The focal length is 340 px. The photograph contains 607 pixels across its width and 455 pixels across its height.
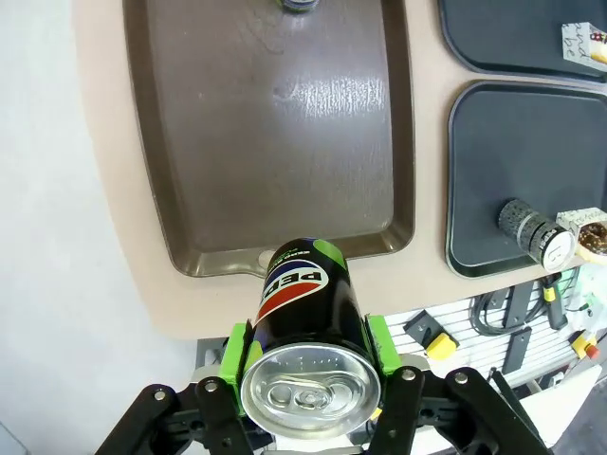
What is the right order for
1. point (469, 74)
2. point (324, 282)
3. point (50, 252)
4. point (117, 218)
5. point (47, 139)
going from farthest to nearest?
point (50, 252), point (47, 139), point (117, 218), point (469, 74), point (324, 282)

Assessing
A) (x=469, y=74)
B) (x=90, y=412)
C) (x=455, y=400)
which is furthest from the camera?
(x=90, y=412)

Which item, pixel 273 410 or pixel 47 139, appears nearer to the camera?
pixel 273 410

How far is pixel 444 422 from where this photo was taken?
109 millimetres

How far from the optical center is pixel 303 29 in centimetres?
31.1

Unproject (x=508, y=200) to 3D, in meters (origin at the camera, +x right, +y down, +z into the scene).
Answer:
(0.277, -0.043, 0.405)

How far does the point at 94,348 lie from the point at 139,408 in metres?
1.746

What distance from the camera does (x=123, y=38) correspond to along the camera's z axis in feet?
0.973

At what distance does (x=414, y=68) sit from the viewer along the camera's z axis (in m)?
0.334

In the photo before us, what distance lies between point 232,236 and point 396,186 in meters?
0.201

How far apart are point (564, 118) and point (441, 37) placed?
0.725 ft

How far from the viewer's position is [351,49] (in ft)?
1.059

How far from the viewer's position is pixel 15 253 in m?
1.208

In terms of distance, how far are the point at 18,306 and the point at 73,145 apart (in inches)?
38.92

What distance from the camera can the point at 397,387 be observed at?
112 mm

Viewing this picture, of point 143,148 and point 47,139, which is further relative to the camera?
point 47,139

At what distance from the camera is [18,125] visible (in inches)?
38.98

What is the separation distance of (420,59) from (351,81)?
84 mm

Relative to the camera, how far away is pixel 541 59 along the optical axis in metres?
0.327

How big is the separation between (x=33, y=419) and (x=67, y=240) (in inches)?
65.65

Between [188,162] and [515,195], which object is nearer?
[188,162]

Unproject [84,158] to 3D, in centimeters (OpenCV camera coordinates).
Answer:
(-82.4, -27.7, 109.6)

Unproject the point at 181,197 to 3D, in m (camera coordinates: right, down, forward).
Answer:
(-0.140, -0.040, 0.379)
